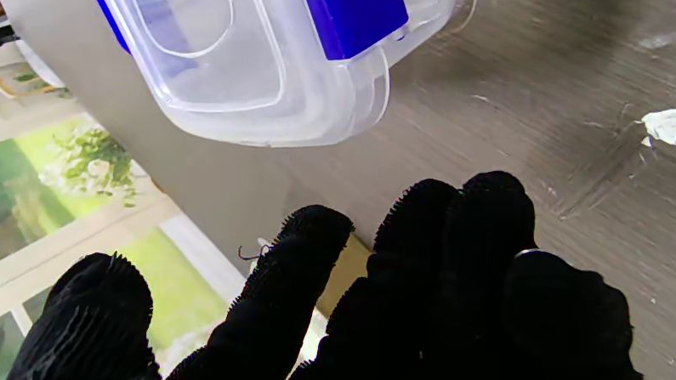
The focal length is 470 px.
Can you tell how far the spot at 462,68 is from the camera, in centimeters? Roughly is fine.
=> 17 centimeters
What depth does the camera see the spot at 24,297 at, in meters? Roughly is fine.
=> 0.47 meters
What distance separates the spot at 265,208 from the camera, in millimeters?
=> 378 millimeters
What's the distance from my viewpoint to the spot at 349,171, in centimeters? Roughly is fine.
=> 26 centimeters
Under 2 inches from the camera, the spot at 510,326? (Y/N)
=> N
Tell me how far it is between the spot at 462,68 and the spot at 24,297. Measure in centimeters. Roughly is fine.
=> 51 centimeters
